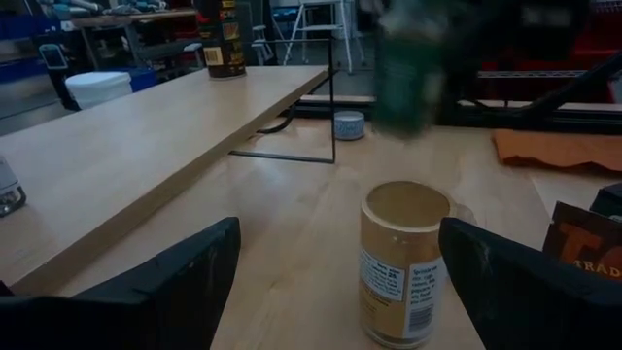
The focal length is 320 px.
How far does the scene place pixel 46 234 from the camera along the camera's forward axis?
13.8cm

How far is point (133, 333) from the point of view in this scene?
5.3cm

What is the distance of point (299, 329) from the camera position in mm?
254

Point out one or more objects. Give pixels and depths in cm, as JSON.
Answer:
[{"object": "tan canister", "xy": [403, 262], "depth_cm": 18.8}]

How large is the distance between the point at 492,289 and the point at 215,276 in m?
0.073

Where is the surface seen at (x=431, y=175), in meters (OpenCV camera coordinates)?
(0.172, -0.005, 0.453)

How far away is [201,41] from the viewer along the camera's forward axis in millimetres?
394

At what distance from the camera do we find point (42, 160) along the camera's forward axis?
210mm

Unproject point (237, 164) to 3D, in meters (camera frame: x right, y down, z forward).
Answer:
(-0.127, -0.024, 0.533)

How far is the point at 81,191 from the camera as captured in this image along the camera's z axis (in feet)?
0.559

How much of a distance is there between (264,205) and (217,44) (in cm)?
21.1

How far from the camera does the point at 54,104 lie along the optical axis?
311.4cm

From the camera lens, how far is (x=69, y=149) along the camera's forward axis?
22.4 cm

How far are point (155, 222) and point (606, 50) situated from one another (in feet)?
7.058

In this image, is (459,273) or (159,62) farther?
(159,62)

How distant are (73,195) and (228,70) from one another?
280 mm

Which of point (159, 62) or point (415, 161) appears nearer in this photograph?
point (415, 161)

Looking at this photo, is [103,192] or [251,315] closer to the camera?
[103,192]
